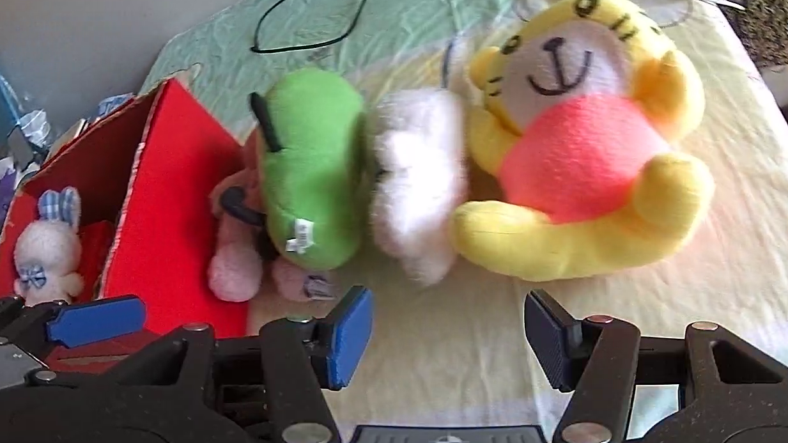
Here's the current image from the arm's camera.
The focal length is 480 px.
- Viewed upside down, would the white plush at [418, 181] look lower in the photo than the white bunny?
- yes
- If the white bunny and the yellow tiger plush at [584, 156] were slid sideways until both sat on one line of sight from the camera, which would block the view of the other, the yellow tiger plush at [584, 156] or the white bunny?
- the yellow tiger plush
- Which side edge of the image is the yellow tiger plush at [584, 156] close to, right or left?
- right
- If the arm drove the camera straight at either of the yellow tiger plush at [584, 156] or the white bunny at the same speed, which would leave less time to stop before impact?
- the yellow tiger plush
